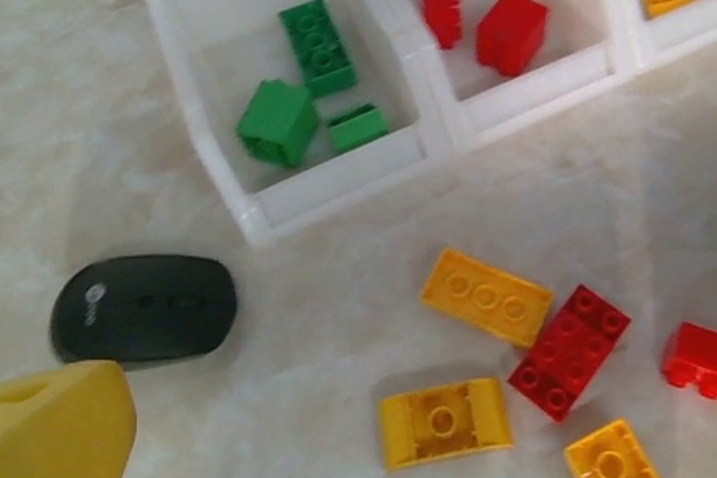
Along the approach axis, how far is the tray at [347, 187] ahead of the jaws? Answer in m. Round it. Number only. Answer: 0.24
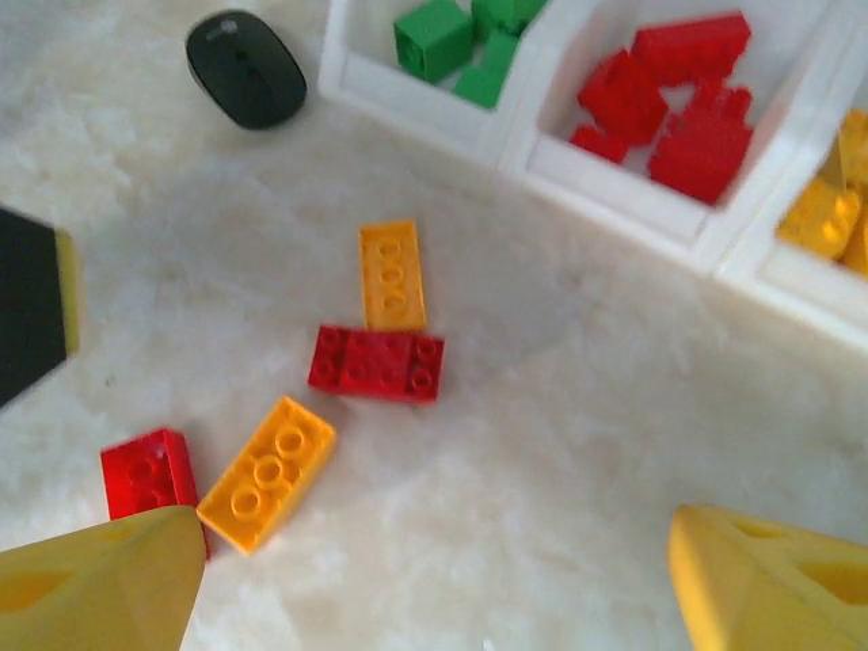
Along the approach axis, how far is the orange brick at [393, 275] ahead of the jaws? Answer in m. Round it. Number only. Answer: 0.20
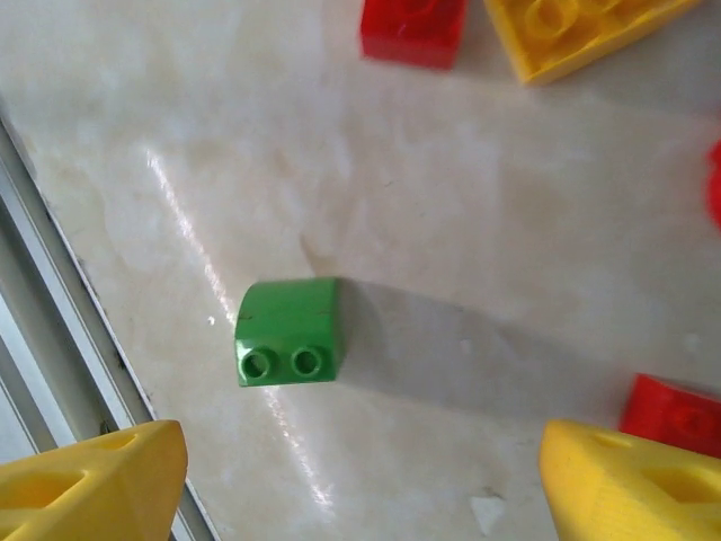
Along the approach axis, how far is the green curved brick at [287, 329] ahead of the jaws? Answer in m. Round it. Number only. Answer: 0.05
